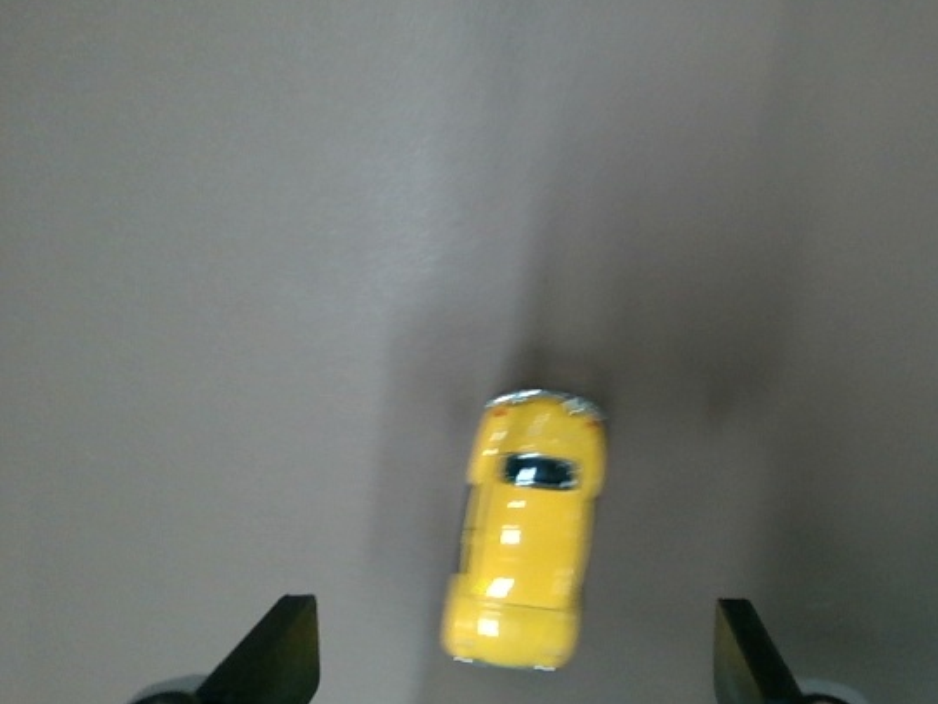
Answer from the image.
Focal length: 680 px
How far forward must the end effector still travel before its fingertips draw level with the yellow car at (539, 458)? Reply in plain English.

The yellow car: 5cm.

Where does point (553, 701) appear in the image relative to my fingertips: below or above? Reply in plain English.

In the image, point (553, 701) is below the fingertips.

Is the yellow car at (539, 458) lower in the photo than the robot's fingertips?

No.

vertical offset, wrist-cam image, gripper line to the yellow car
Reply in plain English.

Offset is 3cm up.

